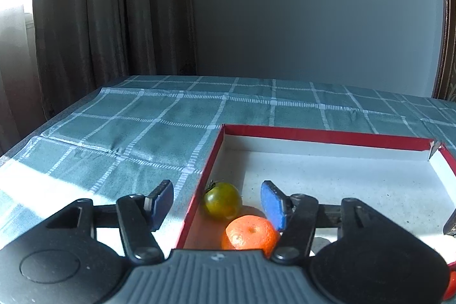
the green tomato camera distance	7 inches
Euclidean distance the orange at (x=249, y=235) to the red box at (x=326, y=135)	7 inches
